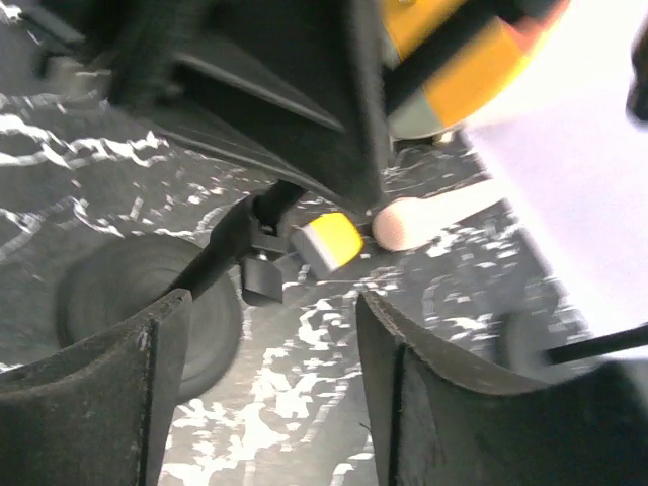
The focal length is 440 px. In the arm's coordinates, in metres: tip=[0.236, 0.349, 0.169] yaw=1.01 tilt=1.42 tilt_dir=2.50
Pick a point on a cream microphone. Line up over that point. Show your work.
Cream microphone: at (409, 223)
Spot straight below the gripper: (163, 390)
Offset right in the image ≈ 0.187 m
Offset up in the image ≈ 0.155 m
Image right, in the arm's axes = (cos(yaw), sin(yaw)) = (cos(1.01), sin(1.01)) = (0.532, 0.847)
Image up, in the arm's axes = (-sin(yaw), cos(yaw)) = (-0.847, 0.532)
Move = offset right × image right + offset up × image up = 0.187 × (0.532, 0.847) + 0.155 × (-0.847, 0.532) = (-0.032, 0.241) m
Goal = tip + move = (0.236, 0.349) + (-0.032, 0.241) = (0.204, 0.590) m
Distance to move = √((-0.032)² + 0.241²) = 0.243 m
Already lined up (within 0.02 m)? 0.243 ≥ 0.02, so no
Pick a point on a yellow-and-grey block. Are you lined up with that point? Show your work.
Yellow-and-grey block: at (325, 242)
Spot straight below the gripper: (163, 390)
Offset right in the image ≈ 0.107 m
Offset up in the image ≈ 0.121 m
Image right, in the arm's axes = (cos(yaw), sin(yaw)) = (cos(1.01), sin(1.01)) = (0.532, 0.847)
Image up, in the arm's axes = (-sin(yaw), cos(yaw)) = (-0.847, 0.532)
Move = offset right × image right + offset up × image up = 0.107 × (0.532, 0.847) + 0.121 × (-0.847, 0.532) = (-0.046, 0.155) m
Goal = tip + move = (0.236, 0.349) + (-0.046, 0.155) = (0.190, 0.504) m
Distance to move = √((-0.046)² + 0.155²) = 0.162 m
Lined up (within 0.02 m)? 0.162 ≥ 0.02, so no
